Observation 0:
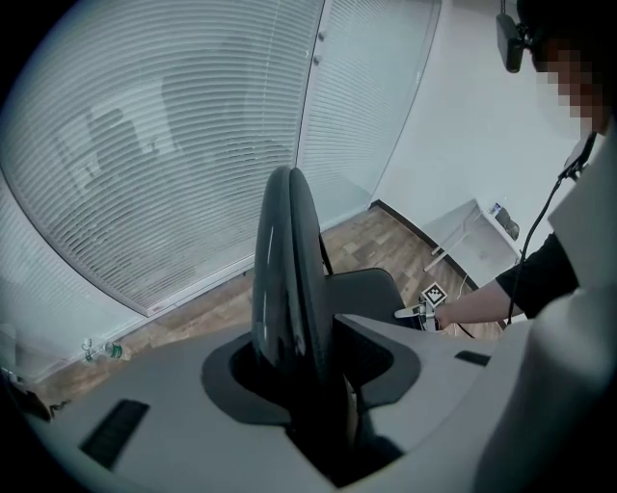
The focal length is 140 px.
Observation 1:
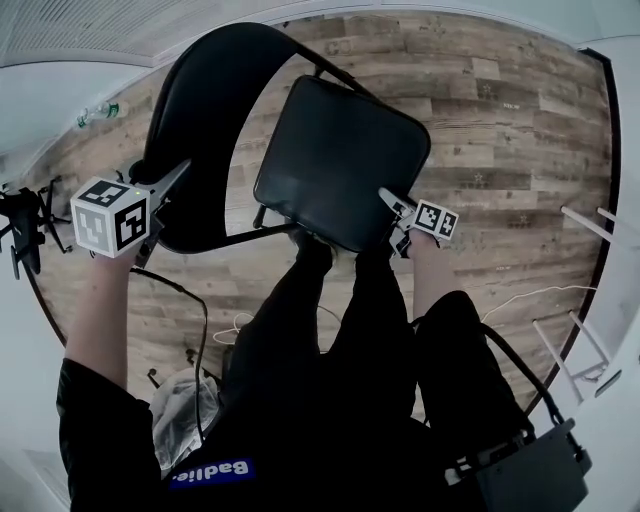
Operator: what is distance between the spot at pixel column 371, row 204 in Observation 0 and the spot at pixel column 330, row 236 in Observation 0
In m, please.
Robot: ~0.91 metres
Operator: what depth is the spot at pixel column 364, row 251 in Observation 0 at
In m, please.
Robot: ~1.27 metres
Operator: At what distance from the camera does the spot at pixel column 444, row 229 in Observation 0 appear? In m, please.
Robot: ~1.36 metres
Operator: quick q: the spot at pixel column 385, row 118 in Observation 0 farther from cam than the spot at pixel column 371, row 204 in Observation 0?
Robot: nope
